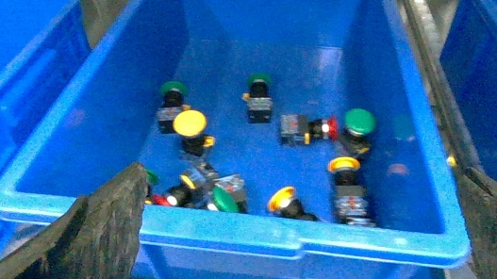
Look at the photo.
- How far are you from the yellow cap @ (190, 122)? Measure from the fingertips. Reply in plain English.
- roughly 40.5 centimeters
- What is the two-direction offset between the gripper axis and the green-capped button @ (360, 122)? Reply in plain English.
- Shift 11.5 centimeters right and 20.0 centimeters down.
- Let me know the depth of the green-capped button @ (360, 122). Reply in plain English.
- About 47.7 centimeters.
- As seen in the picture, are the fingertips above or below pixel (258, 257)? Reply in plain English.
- The fingertips appear above pixel (258, 257) in the picture.
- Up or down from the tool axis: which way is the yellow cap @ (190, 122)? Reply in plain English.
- The gripper should go down.
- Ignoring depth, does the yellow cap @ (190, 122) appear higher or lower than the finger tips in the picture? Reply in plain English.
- The yellow cap @ (190, 122) is higher in the picture.
